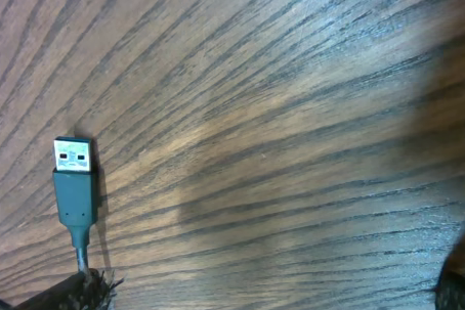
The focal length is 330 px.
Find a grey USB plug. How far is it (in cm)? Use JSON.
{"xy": [73, 174], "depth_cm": 13.3}
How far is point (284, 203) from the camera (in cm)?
10.9
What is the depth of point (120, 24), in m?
0.103
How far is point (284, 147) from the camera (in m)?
0.100
